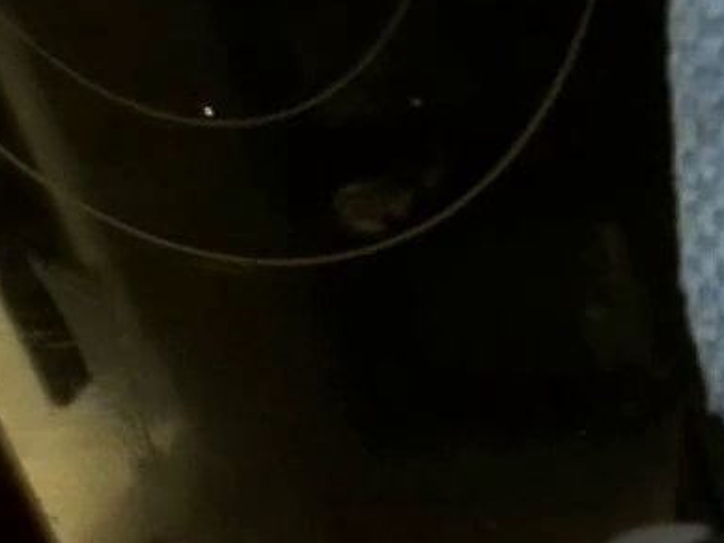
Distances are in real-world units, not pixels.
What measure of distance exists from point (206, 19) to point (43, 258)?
4.35 inches

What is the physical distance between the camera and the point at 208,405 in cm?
41.4

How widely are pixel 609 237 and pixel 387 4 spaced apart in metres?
0.072

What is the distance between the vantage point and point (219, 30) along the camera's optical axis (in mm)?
341

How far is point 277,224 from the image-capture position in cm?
36.2

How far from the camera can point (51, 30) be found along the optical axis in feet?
1.211

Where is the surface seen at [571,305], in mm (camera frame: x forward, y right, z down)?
(329, 51, 8)

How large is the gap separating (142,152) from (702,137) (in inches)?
9.51

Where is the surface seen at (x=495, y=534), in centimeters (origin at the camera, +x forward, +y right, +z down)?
(38.3, 3.8, 7.5)

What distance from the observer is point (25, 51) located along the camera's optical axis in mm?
377

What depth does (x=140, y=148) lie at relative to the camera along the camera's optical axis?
373 millimetres

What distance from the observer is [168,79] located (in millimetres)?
357

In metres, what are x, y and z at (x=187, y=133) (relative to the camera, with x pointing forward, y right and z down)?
(0.362, -0.044, -0.035)

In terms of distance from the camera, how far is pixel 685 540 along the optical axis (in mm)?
134

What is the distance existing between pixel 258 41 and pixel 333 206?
0.044 metres

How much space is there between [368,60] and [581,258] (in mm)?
67

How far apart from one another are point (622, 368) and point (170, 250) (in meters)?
0.131

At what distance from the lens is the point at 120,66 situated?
36.3 centimetres
